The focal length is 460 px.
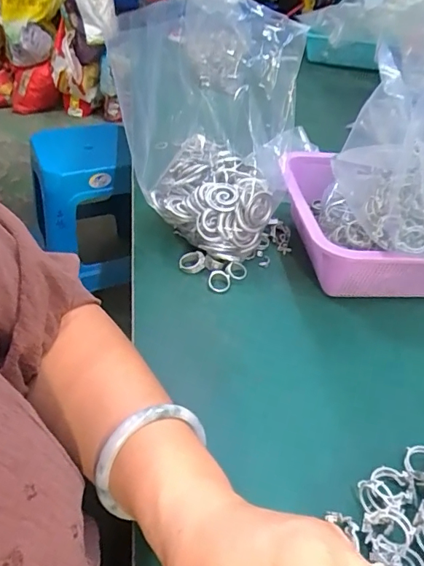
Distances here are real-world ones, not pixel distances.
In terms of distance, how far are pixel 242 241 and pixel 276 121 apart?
13.0 centimetres

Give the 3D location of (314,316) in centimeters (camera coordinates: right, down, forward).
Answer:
(10.5, 3.5, 47.0)

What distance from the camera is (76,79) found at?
7.764 feet

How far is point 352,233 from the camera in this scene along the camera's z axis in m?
0.467

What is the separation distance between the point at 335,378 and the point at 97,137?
1.156m

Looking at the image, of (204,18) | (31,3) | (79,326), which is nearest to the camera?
(79,326)

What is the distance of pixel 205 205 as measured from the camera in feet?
1.649

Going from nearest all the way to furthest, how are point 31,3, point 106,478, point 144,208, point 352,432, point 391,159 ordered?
point 106,478
point 352,432
point 391,159
point 144,208
point 31,3

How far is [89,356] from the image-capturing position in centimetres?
29.7

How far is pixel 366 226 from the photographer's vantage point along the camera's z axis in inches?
17.21

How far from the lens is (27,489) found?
0.192 m

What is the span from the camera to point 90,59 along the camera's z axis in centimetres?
233.8

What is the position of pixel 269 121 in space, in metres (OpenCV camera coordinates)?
(0.060, -0.170, 0.478)

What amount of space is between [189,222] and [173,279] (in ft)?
0.217

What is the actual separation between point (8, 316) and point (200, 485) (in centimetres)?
14.4

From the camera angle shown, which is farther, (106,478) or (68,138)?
(68,138)

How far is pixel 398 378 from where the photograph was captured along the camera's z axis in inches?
16.59

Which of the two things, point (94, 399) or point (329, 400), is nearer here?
point (94, 399)

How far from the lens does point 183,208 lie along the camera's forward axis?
51.8cm

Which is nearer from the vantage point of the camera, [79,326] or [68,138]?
[79,326]

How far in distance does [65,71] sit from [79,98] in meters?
0.146

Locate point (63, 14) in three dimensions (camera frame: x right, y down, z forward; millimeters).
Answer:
(-705, -1277, 2162)

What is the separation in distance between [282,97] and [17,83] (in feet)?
8.171
